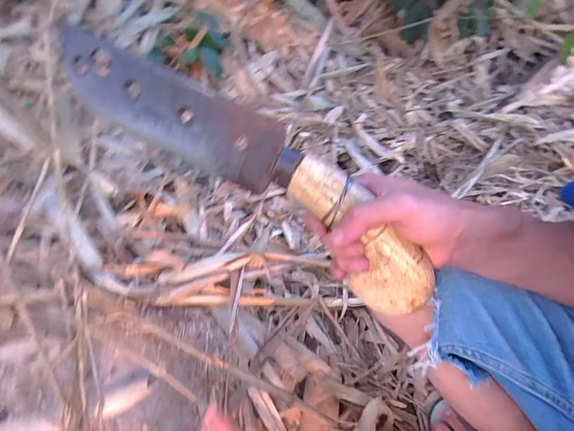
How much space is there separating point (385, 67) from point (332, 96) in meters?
0.174

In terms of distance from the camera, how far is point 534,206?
712 mm

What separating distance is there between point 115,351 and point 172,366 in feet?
0.309

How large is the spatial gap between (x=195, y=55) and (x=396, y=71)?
0.539 metres

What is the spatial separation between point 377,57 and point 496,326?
81.6cm

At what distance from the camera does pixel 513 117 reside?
811 millimetres

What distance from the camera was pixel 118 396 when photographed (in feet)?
1.650

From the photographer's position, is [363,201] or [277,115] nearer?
[363,201]

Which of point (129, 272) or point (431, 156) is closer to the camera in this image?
point (129, 272)

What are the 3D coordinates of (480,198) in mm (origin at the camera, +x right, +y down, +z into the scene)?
(420, -36, 728)

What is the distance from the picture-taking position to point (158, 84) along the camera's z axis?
28.0 centimetres

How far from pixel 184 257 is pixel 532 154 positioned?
79.1 centimetres

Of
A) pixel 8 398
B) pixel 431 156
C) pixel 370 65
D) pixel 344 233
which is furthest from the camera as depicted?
pixel 370 65

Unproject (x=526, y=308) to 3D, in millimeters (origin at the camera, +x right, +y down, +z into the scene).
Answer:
(218, 85, 306)

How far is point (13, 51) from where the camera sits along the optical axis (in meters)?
0.926

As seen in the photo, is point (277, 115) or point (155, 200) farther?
point (277, 115)

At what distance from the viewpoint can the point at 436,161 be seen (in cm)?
78.9

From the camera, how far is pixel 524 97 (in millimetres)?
826

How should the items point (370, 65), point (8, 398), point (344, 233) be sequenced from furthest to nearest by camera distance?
point (370, 65), point (8, 398), point (344, 233)

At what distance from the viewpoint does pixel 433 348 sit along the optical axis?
304 millimetres

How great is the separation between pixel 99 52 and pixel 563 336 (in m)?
0.486

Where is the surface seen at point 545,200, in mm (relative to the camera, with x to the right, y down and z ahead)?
(548, -32, 711)

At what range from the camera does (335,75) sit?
91.5 centimetres
